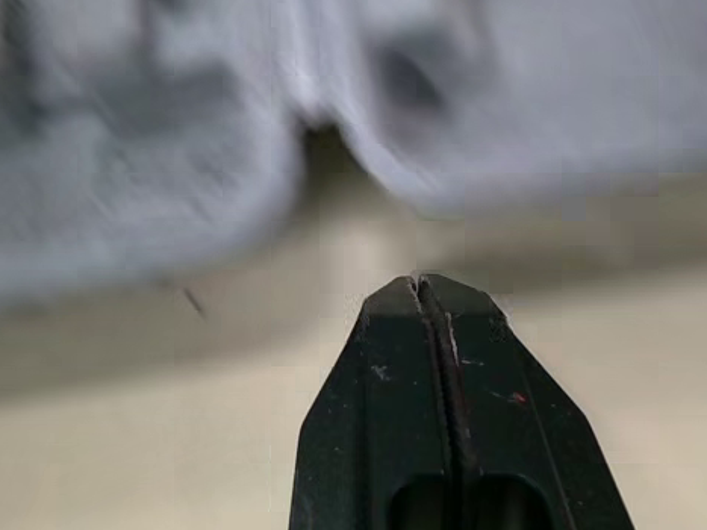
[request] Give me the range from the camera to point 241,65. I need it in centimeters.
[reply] About 9.1cm
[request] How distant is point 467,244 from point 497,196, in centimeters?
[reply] About 1.5cm
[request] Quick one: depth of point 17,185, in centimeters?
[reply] About 10.4cm
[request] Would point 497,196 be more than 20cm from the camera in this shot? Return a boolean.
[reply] False
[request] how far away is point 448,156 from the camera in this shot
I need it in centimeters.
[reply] About 8.8cm
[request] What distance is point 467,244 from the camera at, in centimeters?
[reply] About 9.8cm
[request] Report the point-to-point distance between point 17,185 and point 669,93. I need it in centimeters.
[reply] About 11.0cm
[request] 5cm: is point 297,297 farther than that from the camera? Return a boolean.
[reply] True
